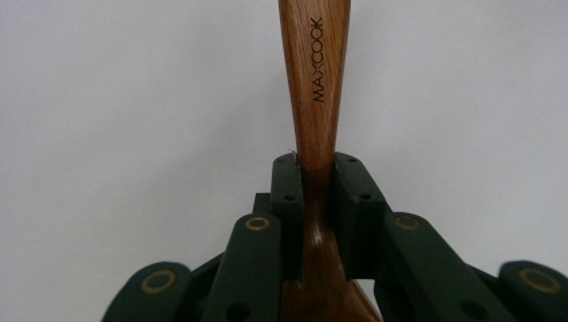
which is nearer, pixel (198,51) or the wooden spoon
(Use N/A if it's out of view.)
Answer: Comparing pixel (198,51) and the wooden spoon, the smaller distance from the camera belongs to the wooden spoon.
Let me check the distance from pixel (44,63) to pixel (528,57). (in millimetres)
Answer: The direct distance between pixel (44,63) and pixel (528,57) works out to 258 mm.
